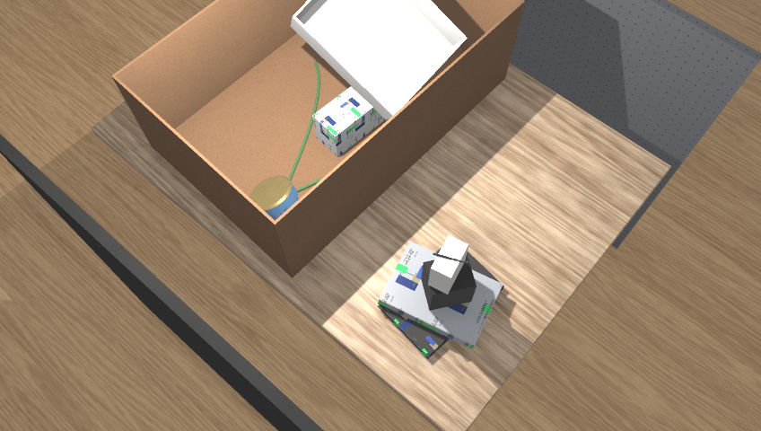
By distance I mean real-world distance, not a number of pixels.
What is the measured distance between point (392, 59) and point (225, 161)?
0.373 m

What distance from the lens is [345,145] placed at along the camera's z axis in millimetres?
1318

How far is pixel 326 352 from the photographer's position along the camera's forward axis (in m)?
1.937

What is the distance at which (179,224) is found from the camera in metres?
2.115

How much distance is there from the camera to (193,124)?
1365 mm

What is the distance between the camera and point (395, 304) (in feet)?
3.803

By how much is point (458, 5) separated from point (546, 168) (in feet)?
1.189

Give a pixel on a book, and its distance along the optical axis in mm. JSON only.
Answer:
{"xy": [443, 320], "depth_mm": 1147}

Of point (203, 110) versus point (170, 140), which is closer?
point (170, 140)

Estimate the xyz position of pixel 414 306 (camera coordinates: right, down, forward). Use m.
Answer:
(0.056, 0.153, 1.158)

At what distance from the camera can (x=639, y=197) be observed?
1.292 meters

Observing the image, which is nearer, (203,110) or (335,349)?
(203,110)

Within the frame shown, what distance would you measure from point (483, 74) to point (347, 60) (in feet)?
0.837

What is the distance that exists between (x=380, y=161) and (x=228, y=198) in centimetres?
26.5

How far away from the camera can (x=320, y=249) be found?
1238 mm

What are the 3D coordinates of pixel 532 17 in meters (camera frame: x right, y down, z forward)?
(0.356, -0.463, 1.614)

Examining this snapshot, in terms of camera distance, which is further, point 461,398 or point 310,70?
point 310,70

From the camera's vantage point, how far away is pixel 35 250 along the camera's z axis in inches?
81.87
